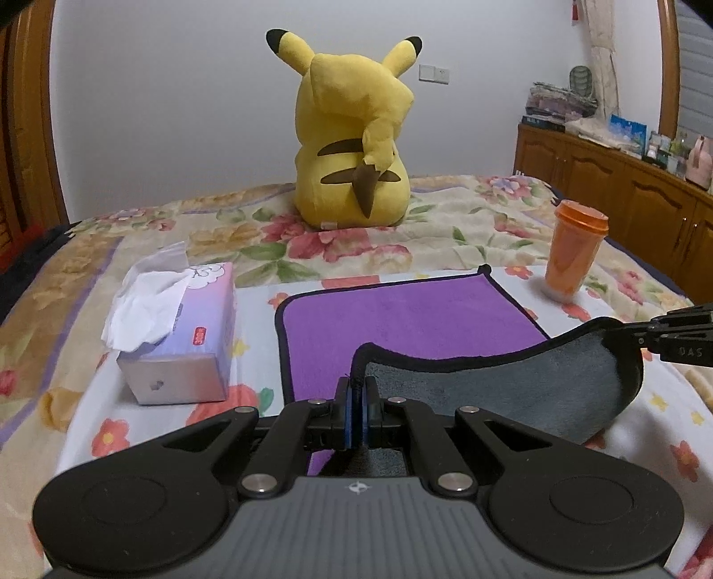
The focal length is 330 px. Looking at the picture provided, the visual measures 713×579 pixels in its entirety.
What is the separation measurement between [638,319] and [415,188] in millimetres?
650

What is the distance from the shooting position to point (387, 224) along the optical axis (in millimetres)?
637

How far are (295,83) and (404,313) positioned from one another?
1.392 m

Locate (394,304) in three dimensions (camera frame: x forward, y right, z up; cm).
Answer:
(38.4, 4.0, 0.4)

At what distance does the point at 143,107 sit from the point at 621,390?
5.901 feet

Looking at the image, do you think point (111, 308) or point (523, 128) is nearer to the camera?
point (111, 308)

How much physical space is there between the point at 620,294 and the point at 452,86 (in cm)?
147.3

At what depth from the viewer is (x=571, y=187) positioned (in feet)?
4.407

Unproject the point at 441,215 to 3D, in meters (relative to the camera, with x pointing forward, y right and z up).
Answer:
(0.704, 0.181, 0.206)

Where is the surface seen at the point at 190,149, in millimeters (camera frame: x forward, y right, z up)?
(1277, -793, 740)

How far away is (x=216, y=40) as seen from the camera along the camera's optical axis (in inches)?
39.69

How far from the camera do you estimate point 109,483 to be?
4.7 centimetres

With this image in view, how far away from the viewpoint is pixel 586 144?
1.162 m

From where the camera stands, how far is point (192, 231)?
0.618 m

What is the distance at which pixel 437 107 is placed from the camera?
146.5 centimetres

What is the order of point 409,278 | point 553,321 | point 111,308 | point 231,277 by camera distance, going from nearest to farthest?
1. point 111,308
2. point 231,277
3. point 553,321
4. point 409,278

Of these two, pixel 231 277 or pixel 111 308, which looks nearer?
pixel 111 308

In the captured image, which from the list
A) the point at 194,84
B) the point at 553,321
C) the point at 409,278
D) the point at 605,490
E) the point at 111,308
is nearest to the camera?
the point at 605,490

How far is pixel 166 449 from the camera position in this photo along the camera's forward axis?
6.4 centimetres

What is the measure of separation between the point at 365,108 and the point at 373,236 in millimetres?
232

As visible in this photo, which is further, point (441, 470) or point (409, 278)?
point (409, 278)

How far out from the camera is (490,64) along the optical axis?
4.407 feet

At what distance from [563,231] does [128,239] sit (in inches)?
30.24
